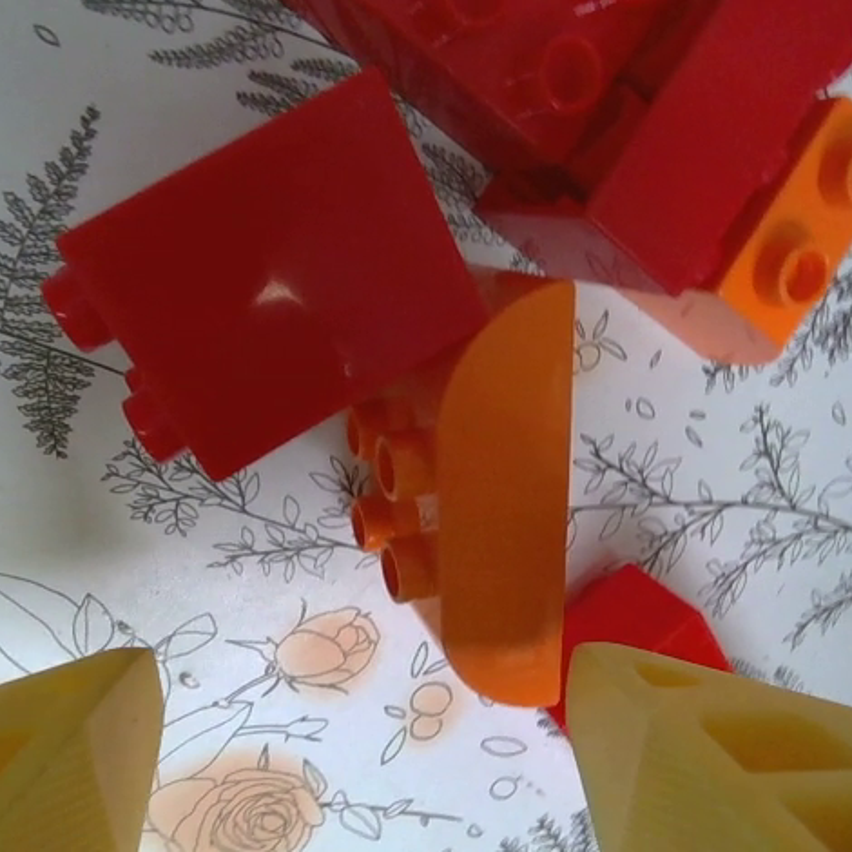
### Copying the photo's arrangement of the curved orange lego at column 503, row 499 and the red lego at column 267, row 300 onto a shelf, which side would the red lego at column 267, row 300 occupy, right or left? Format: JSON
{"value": "left"}

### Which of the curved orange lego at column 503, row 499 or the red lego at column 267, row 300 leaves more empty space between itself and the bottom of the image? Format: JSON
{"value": "the red lego"}

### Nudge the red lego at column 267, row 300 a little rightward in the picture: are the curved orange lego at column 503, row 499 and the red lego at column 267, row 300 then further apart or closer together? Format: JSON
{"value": "closer together"}

